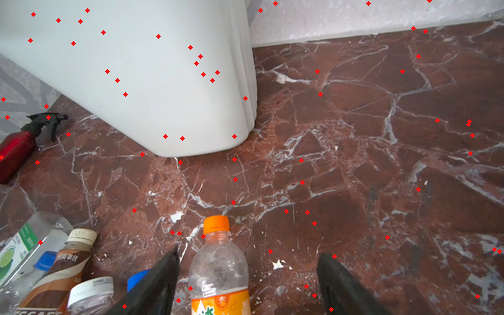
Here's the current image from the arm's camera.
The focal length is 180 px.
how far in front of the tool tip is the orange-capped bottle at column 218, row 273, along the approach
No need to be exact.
around 4 cm
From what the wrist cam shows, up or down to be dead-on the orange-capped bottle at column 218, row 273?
down
